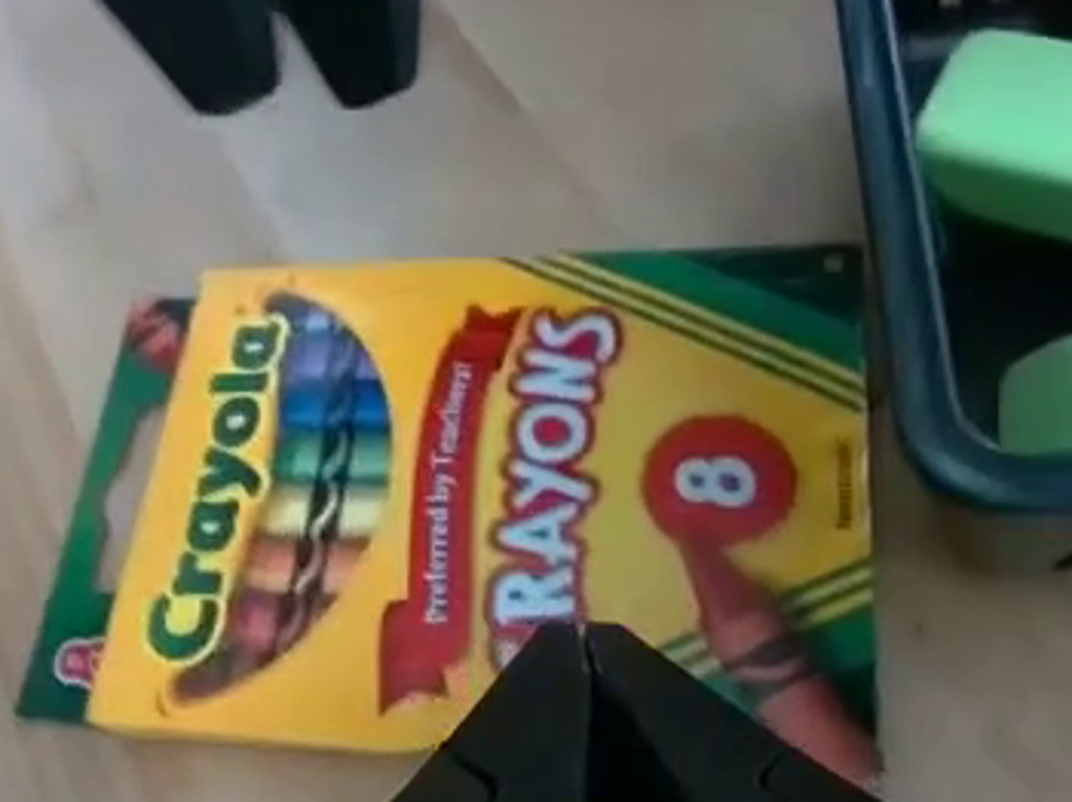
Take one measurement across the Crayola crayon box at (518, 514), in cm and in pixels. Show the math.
Real size ~ 9.6 cm
Edge pixels: (133, 514), (868, 514)
Size in the image = 868 - 133 = 735 px
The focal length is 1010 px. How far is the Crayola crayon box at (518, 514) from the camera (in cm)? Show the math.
Distance = focal length * real size / size in the image = 1010 * 9.6 / 735 = 13.2 cm
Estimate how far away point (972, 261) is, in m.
0.133
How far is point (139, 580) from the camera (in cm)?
13.4
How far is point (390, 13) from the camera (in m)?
0.113
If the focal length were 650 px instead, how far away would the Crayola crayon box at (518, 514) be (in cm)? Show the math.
Distance = focal length * real size / size in the image = 650 * 9.6 / 735 = 8.5 cm
